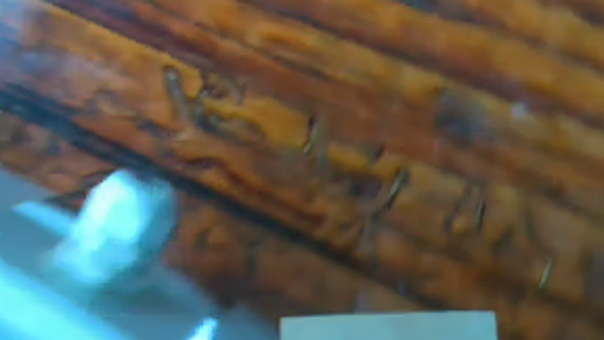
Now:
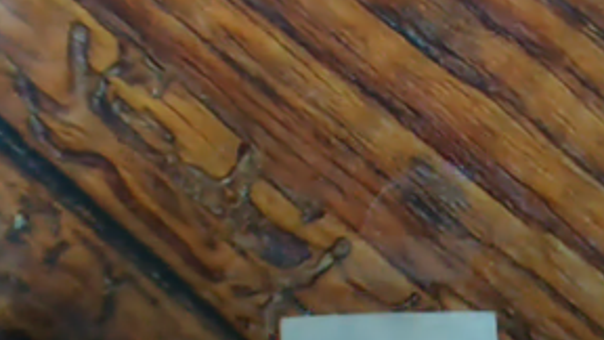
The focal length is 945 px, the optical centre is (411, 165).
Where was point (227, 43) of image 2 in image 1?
[276, 47]
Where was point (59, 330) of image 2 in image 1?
[222, 290]
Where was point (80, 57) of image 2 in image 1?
[177, 91]
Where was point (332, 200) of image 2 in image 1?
[386, 139]
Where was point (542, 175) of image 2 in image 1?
[534, 72]
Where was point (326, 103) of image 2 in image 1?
[360, 69]
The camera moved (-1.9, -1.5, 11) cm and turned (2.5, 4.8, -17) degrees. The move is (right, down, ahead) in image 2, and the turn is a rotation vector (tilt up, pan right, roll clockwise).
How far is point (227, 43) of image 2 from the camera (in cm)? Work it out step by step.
In image 1: (276, 47)
Lens distortion: small
Without the rotation = (276, 47) rotated by (-2.5, -4.8, 17) degrees = (231, 40)
Disparity in x = 231 - 227 = 4 px, too small to triangulate
Estimated depth: about 35.6 cm
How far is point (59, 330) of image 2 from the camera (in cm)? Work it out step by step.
In image 1: (222, 290)
Lens distortion: small
Without the rotation = (222, 290) rotated by (-2.5, -4.8, 17) degrees = (102, 260)
Disparity in y = 260 - 330 = -70 px
Pixels from centre = 260 - 165 = 95 px
Depth = (focal length * move down - pixels from centre * move ahead) / disparity = (945 * (-1.5) - 95 * 11) / (-70) = (-1417.5 - 1045) / (-70) = -2462.5 / (-70) = 35.2 cm
